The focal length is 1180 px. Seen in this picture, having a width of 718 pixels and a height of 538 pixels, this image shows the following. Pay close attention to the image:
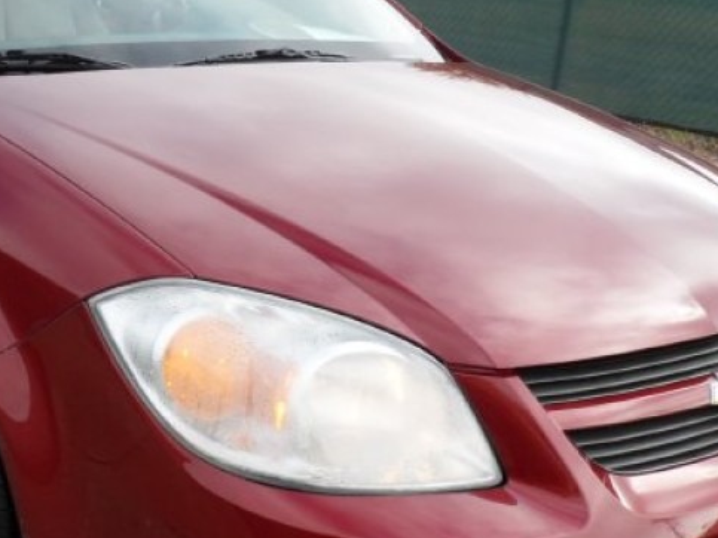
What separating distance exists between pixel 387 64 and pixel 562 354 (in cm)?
124

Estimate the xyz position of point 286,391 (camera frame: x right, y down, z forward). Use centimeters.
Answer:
(-9, 16, 153)

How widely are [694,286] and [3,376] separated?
41.6 inches

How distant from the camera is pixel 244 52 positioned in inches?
100

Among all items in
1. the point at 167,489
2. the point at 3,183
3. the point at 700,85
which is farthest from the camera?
the point at 700,85

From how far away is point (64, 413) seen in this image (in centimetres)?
161

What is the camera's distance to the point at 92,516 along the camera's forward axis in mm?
1599

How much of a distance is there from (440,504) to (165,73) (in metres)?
1.13

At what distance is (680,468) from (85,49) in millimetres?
1375

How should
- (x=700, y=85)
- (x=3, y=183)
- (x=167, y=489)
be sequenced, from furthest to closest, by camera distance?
(x=700, y=85), (x=3, y=183), (x=167, y=489)

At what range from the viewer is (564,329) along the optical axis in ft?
5.50

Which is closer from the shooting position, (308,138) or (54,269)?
(54,269)

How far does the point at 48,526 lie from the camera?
1663mm

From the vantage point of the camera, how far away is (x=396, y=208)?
183 centimetres

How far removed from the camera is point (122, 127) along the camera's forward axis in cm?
195

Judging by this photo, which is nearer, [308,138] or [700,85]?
[308,138]

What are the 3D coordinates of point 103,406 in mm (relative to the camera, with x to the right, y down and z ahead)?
(-345, 186, 1563)

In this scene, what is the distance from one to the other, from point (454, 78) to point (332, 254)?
3.85 ft

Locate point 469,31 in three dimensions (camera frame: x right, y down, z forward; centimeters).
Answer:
(78, -172, 884)

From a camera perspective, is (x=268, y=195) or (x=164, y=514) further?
(x=268, y=195)

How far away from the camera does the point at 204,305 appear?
1567 millimetres

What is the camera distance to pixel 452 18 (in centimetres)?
896

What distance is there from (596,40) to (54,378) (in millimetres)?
6808
